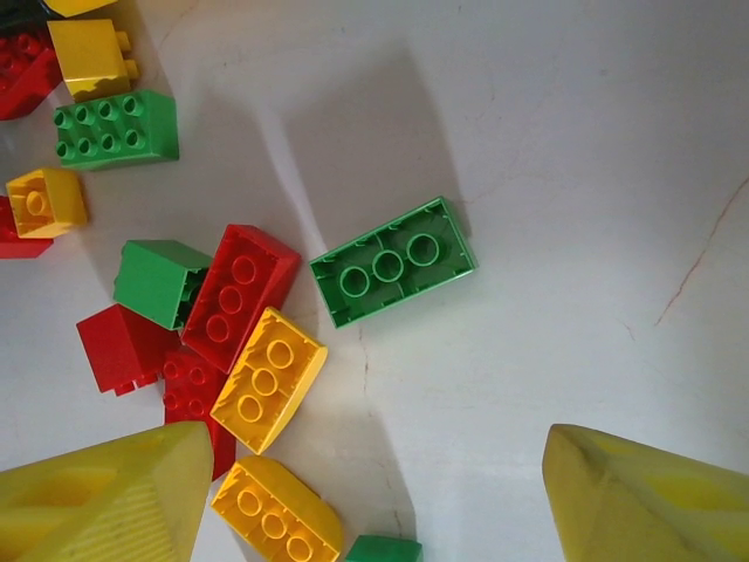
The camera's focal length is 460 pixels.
gripper tip distance to the green lego near (162, 272) = 160 millimetres.
gripper tip distance to the green brick near (417, 252) = 104 millimetres.
